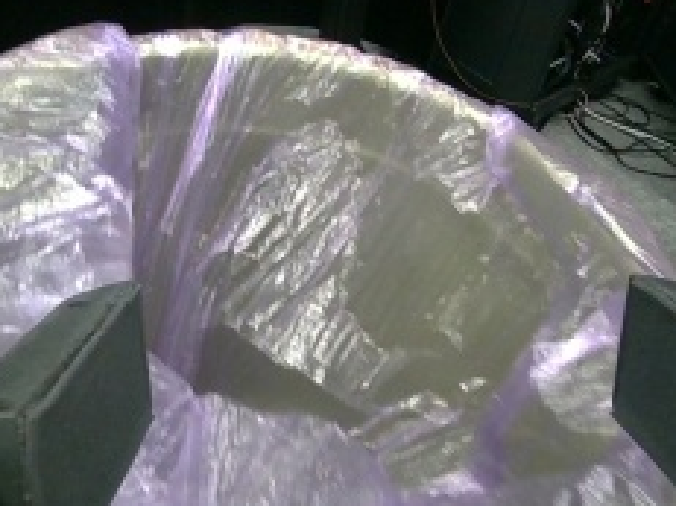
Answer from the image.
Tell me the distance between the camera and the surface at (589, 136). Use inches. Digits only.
71.8
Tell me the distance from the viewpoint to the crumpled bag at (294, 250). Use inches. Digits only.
8.3
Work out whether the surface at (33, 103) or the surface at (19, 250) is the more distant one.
surface at (33, 103)
